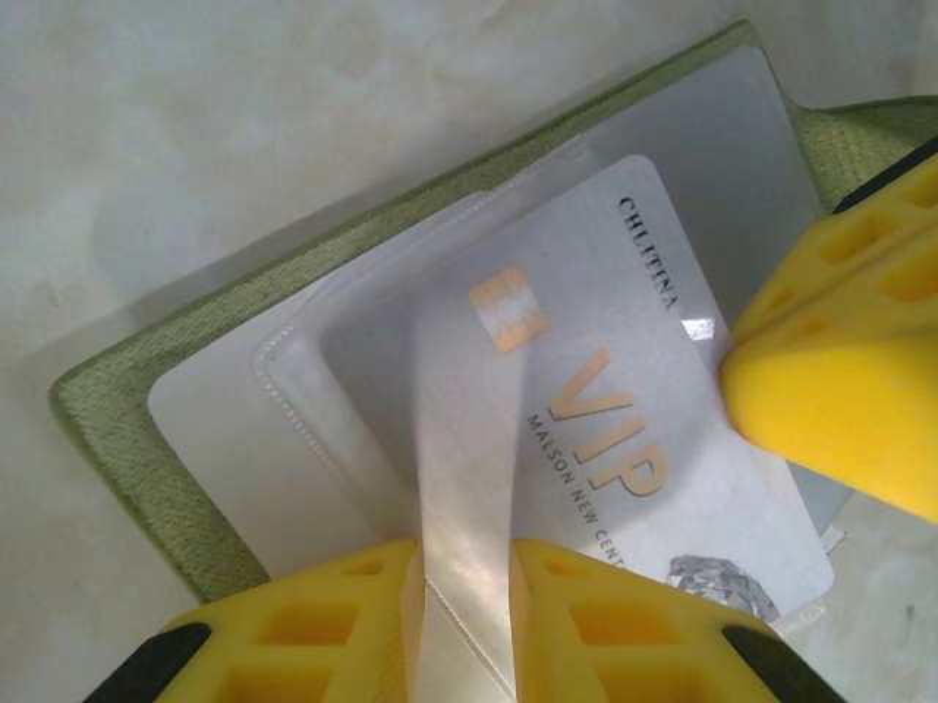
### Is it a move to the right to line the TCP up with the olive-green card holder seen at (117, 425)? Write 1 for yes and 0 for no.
0

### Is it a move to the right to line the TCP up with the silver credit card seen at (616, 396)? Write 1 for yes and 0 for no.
1

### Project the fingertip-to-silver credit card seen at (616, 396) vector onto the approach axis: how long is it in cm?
1.0

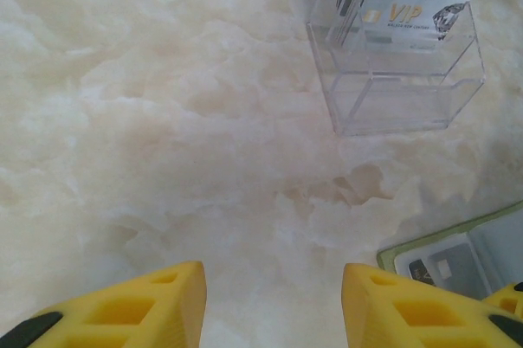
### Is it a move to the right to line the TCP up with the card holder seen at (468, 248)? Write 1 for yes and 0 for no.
1

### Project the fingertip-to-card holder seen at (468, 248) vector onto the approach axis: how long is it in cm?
11.7

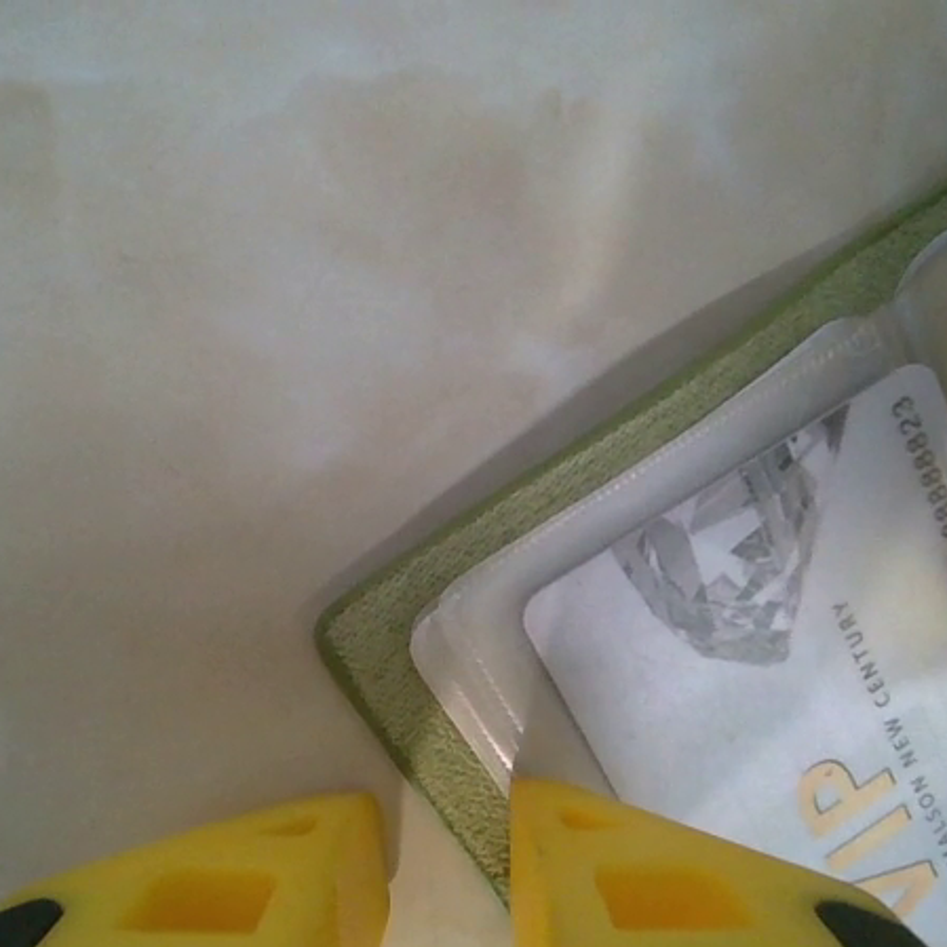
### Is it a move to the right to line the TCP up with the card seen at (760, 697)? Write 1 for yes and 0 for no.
1

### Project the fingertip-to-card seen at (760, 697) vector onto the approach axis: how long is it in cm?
0.7

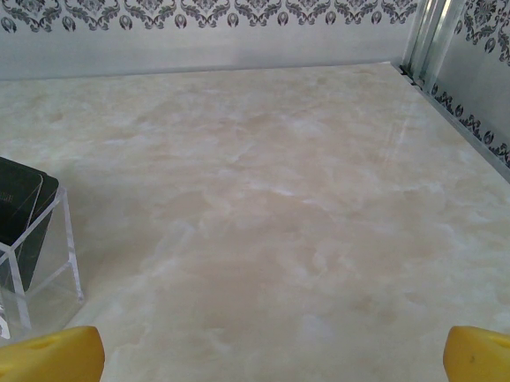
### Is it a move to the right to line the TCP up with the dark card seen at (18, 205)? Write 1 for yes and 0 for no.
0

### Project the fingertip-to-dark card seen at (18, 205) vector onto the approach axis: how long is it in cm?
7.2

